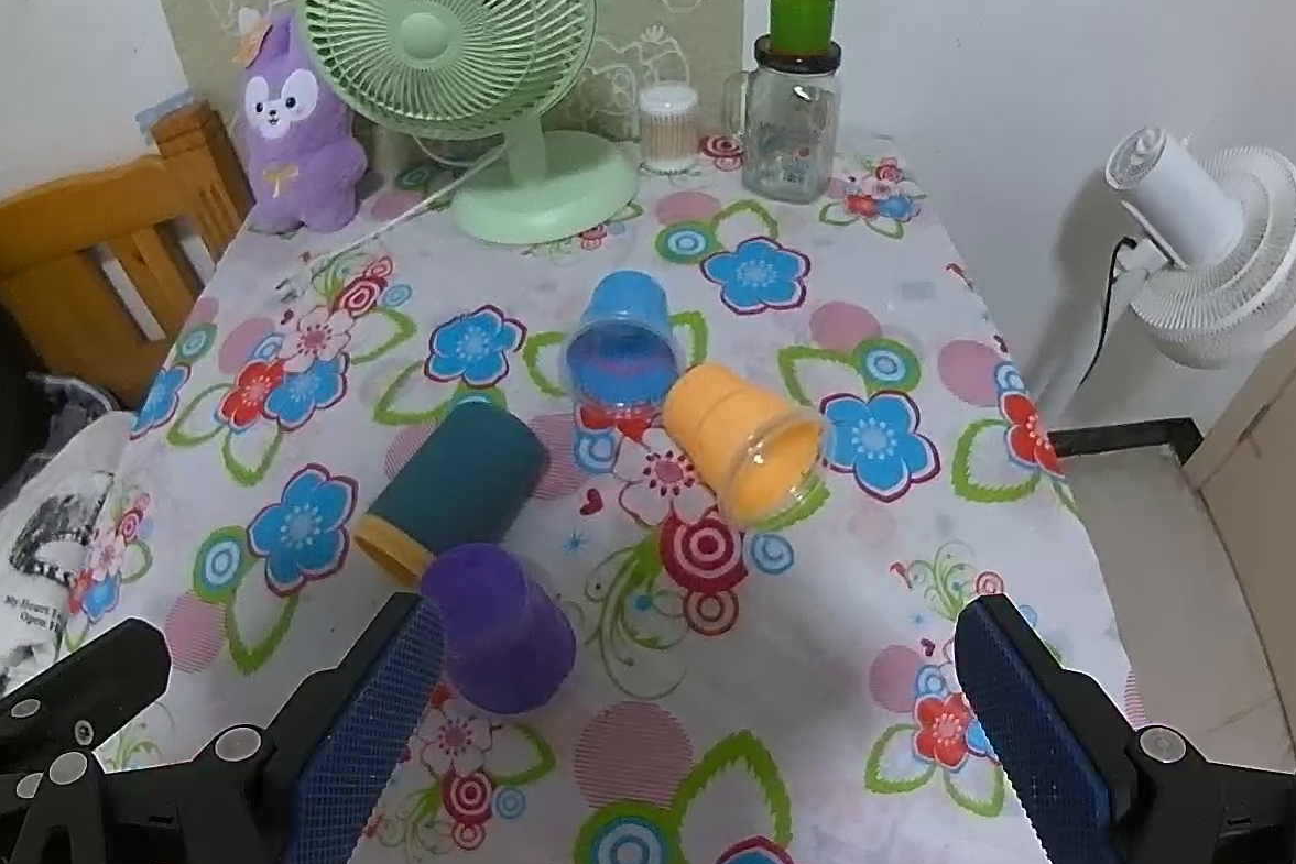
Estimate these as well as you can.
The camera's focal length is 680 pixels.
<question>With respect to the white fan at <1227, 270>, where is the green fan at <449, 7> in depth from the camera: farther or closer?</question>
<answer>Closer.</answer>
<question>I need the purple plush toy at the orange cup at <749, 439>. Do I move it left or right in the picture?</question>
<answer>Right.</answer>
<question>Someone wants to drag the white fan at <1227, 270> to the blue cup at <621, 360>. Do they drag it right or left in the picture?</question>
<answer>Left.</answer>
<question>what's the camera-frame offset from the white fan at <1227, 270> to the purple cup at <511, 643> (left/right, up/down, forward/back)?</question>
<answer>Left 64.8 cm, then down 25.2 cm, then back 28.8 cm.</answer>
<question>If the robot picked up the purple plush toy and carried it to the orange cup at <749, 439>, would that object end up farther from the camera or closer to it than where it started?</question>
<answer>Closer.</answer>
